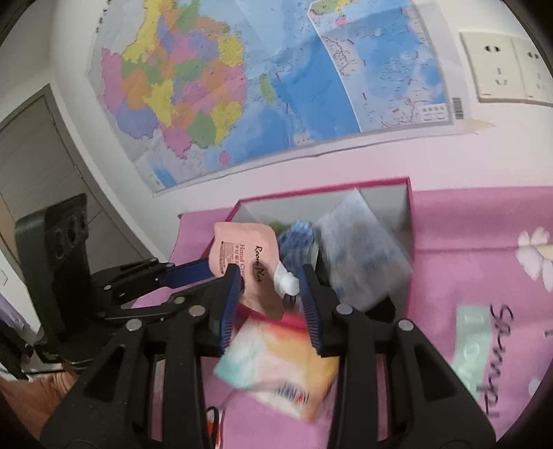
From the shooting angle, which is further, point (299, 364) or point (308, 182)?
point (308, 182)

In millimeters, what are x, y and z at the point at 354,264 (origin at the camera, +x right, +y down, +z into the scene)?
(78, 44, 180)

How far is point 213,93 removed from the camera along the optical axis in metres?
0.316

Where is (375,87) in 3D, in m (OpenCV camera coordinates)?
(0.128, -0.155, 0.197)

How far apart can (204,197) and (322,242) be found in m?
0.408

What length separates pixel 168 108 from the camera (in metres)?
0.392

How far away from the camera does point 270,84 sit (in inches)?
10.30

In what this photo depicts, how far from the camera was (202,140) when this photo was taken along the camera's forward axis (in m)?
0.411

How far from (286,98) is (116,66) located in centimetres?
53.1

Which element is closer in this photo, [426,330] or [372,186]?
[426,330]

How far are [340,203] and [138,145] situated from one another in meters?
0.638

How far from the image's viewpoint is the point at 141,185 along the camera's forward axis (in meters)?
0.775

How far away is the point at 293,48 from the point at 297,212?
0.800ft

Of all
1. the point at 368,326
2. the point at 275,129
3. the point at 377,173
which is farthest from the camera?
the point at 275,129

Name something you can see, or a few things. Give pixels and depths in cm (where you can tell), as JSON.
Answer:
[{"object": "pastel tissue pack", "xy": [276, 370], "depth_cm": 16.1}, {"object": "grey door", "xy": [34, 166]}, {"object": "pink printed cloth", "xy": [483, 276]}, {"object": "wall map", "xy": [242, 86], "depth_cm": 28.3}, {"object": "sachet", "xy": [247, 257], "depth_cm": 12.7}, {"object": "box", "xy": [324, 197], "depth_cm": 28.6}]

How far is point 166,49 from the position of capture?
0.922ft

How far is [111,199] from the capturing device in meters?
1.186

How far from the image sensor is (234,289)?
0.096 metres
